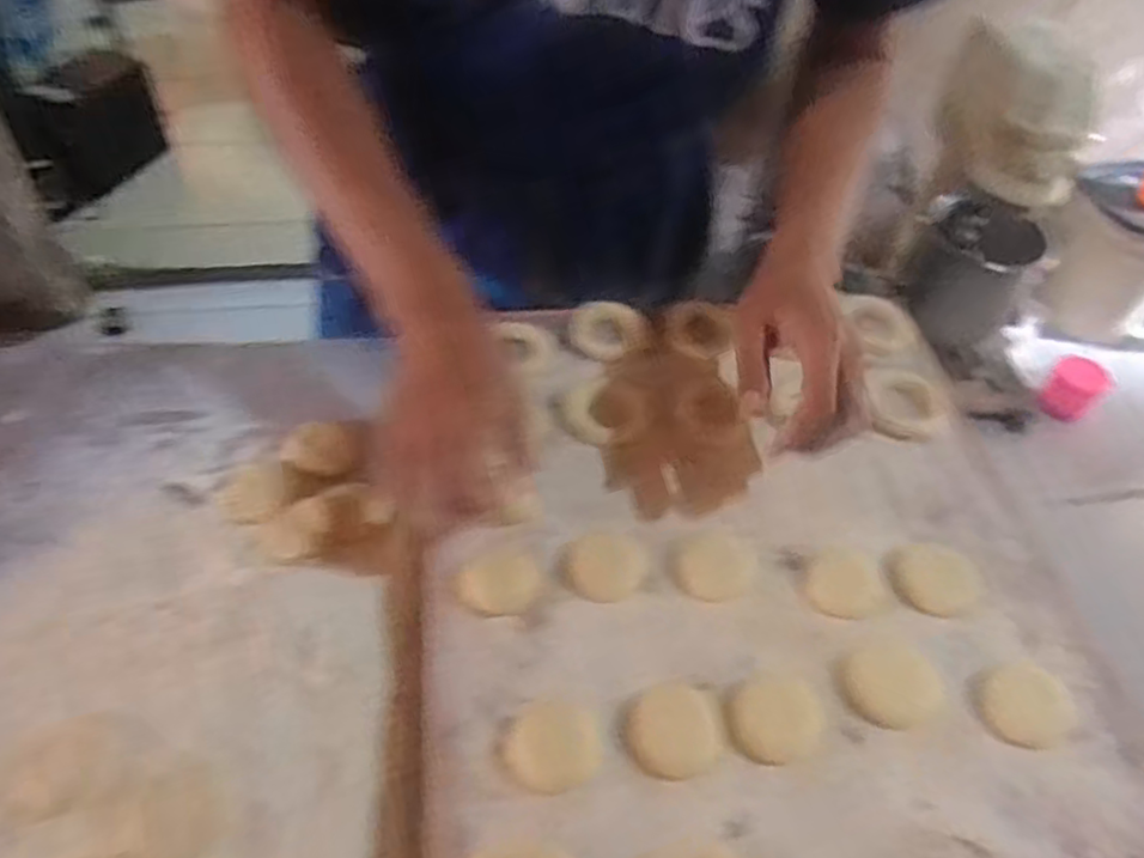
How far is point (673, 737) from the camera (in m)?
0.441
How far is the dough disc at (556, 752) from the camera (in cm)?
43.4
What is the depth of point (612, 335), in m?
0.664
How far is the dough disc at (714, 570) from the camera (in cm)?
53.0
